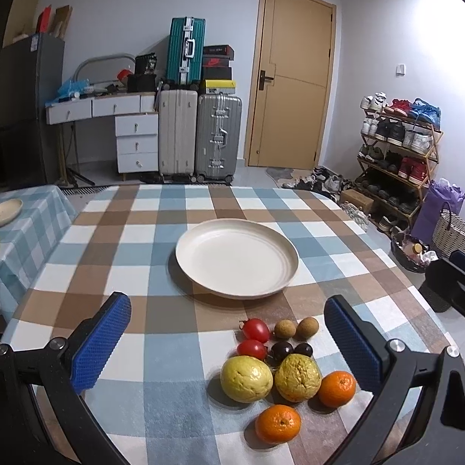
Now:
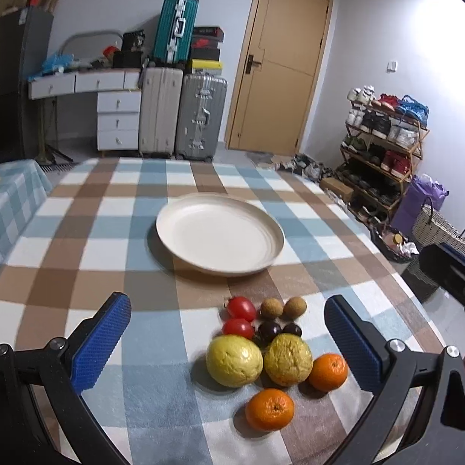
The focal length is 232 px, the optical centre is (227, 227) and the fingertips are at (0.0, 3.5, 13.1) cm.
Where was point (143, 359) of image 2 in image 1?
[162, 377]
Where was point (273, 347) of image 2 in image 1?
[282, 366]
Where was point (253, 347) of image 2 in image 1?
[263, 367]
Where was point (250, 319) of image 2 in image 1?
[264, 340]
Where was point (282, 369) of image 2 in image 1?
[290, 386]
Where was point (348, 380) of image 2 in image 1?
[355, 395]
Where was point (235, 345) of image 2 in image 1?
[246, 364]
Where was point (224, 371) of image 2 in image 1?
[235, 388]
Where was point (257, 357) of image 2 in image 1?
[267, 375]
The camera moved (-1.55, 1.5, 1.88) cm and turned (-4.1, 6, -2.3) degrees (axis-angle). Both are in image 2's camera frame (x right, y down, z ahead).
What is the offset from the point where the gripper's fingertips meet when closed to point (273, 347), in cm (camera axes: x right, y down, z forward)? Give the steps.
Same point in image 1: (282, 366)
Lens distortion: too large to triangulate
Depth ~ 21.0 cm
Right of the camera ~ 4.7 cm
Down from the camera ~ 12.2 cm
Offset = (right, down, depth) - fingertips = (4.7, 12.2, 21.0) - (0.0, 3.5, 13.1) = (4.7, 8.7, 7.9) cm
Between the fingers? no
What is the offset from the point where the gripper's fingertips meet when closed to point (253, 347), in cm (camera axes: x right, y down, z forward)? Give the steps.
Same point in image 1: (263, 367)
Lens distortion: too large to triangulate
Depth ~ 19.6 cm
Right of the camera ~ 2.5 cm
Down from the camera ~ 11.3 cm
Offset = (right, down, depth) - fingertips = (2.5, 11.3, 19.6) - (0.0, 3.5, 13.1) = (2.5, 7.8, 6.5) cm
Between the fingers? no
